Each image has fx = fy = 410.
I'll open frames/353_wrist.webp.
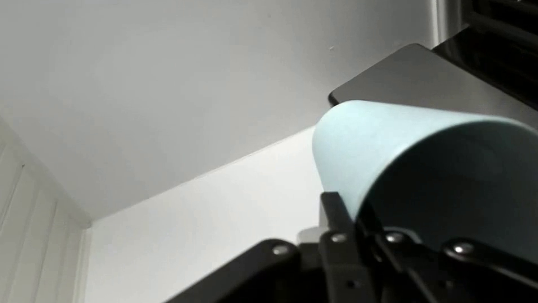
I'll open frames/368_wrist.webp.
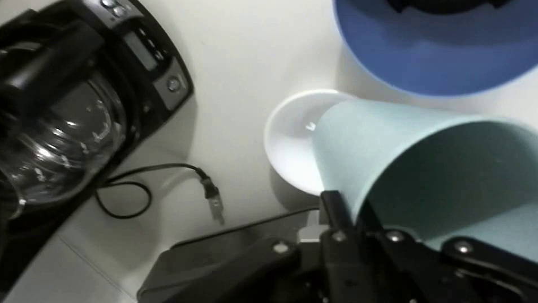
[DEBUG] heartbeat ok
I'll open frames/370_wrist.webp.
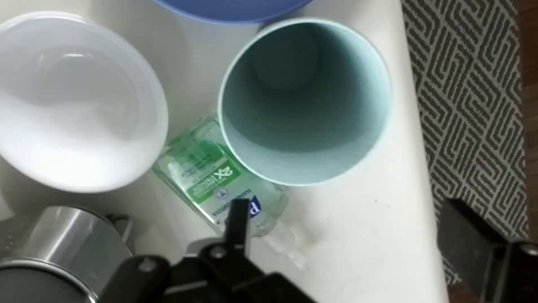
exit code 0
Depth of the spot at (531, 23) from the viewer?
around 124.2 cm
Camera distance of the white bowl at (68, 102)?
around 33.0 cm
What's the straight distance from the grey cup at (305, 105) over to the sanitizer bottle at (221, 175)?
around 8.6 cm
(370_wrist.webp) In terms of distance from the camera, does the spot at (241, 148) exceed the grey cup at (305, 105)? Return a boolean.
false
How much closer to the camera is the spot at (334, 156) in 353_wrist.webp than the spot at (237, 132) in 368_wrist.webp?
30.4 cm
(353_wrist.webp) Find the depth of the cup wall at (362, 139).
around 17.1 cm
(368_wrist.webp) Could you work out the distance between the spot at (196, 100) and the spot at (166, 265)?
around 21.1 cm
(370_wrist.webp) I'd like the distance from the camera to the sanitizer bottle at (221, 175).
around 32.7 cm
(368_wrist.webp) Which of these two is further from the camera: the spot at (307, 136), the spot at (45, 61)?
the spot at (307, 136)
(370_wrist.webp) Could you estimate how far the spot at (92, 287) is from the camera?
around 28.0 cm
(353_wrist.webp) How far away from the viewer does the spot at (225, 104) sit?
around 85.8 cm
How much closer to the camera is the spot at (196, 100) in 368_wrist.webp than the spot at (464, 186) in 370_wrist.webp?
97.7 cm
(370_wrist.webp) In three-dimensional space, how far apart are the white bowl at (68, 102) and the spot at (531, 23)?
around 134.7 cm
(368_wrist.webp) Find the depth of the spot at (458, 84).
around 33.4 cm
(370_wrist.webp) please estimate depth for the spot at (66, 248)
around 28.5 cm
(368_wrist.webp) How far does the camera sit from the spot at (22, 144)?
around 34.4 cm
